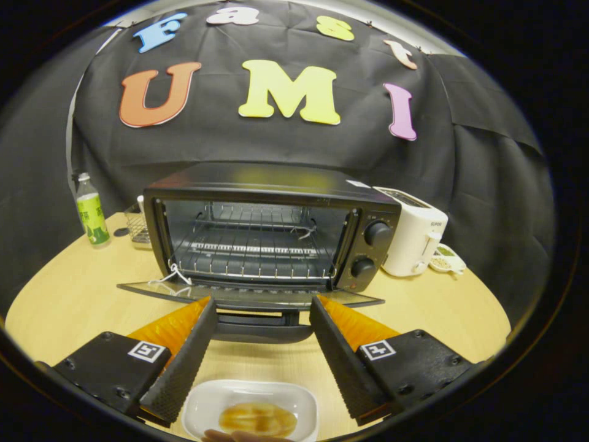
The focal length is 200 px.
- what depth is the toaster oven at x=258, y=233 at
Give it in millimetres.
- It's roughly 410 mm from the lens.
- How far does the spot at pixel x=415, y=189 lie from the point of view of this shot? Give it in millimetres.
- Estimated at 769 mm.
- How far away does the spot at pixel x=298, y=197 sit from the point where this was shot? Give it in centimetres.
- Estimated at 22.0 cm.
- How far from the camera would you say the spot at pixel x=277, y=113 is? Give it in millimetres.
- Depth: 554 mm.
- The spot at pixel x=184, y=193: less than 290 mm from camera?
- yes
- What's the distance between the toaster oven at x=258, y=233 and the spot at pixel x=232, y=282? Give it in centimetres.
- About 15.5 cm.
